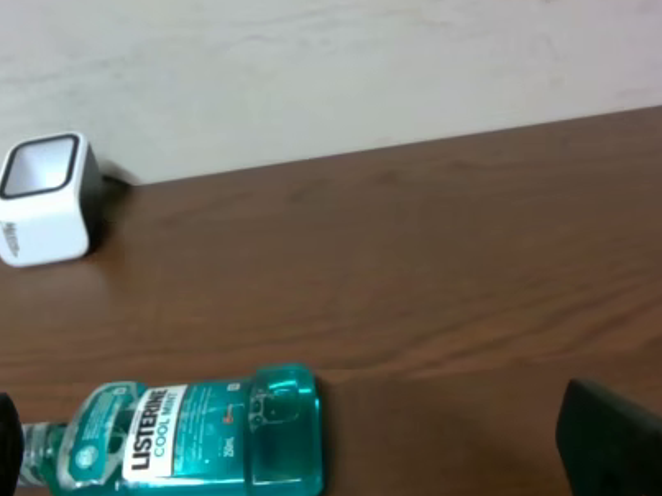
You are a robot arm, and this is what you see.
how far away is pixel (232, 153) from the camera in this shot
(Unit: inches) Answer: Approximately 23.1 in
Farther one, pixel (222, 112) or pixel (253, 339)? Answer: Pixel (222, 112)
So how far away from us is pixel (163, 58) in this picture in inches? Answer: Approximately 20.7 in
